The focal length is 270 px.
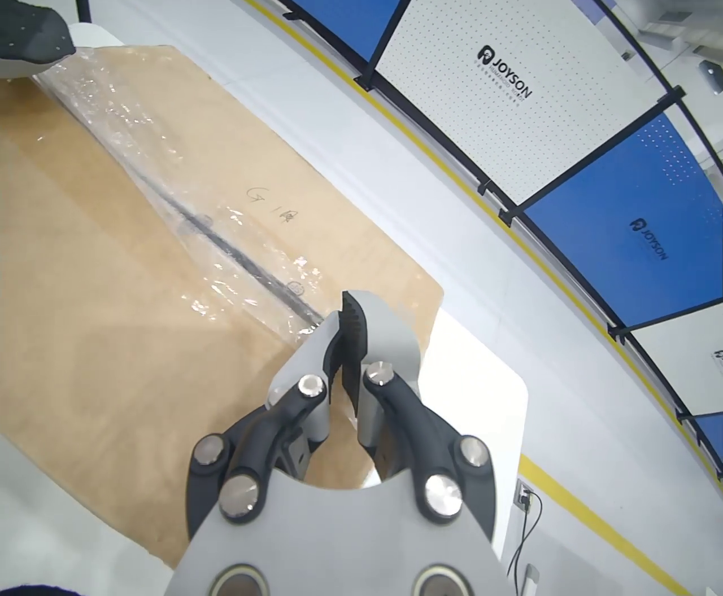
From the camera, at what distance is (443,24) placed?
5.101 feet

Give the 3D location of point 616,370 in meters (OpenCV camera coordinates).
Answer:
(2.078, 0.590, 1.998)

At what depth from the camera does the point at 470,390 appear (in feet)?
1.350

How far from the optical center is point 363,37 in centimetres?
179.7

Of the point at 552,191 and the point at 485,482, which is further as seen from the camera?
the point at 552,191

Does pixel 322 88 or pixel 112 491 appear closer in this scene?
pixel 112 491

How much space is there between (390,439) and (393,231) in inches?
57.48

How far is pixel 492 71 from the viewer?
1599mm

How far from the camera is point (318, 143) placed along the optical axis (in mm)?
1470

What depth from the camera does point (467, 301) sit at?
150.5cm

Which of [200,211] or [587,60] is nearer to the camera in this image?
[200,211]

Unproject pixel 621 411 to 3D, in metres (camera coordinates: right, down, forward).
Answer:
(1.941, 0.832, 1.811)

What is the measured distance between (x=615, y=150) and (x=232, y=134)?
231.9 cm

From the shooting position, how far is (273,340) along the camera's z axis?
14.7 centimetres

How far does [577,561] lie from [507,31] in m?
2.839

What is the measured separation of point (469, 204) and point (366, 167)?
87.4 centimetres

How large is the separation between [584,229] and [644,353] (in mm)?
1404

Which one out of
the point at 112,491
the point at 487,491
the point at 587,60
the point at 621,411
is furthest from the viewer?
the point at 621,411

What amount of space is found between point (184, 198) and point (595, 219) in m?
2.547

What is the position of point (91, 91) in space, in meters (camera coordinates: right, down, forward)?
(-0.162, -0.127, 0.152)

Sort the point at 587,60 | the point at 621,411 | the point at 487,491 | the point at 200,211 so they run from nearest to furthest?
the point at 487,491 → the point at 200,211 → the point at 587,60 → the point at 621,411

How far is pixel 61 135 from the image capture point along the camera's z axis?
137 mm

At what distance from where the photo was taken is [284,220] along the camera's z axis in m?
0.183
